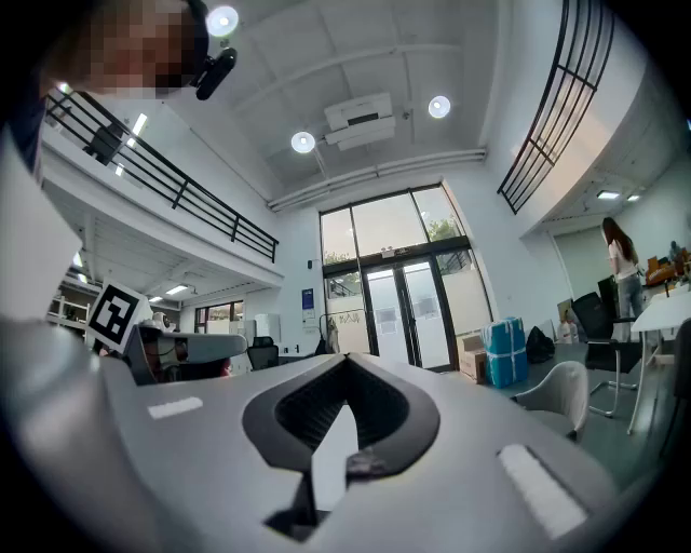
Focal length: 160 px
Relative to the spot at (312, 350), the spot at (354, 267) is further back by 0.55 m.
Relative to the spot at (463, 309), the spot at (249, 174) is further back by 0.63 m.
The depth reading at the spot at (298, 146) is 2.83 m.
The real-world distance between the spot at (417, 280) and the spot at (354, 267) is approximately 1.36 m.
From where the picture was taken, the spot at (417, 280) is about 3.19 m away.
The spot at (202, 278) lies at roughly 3.13 m from the camera.
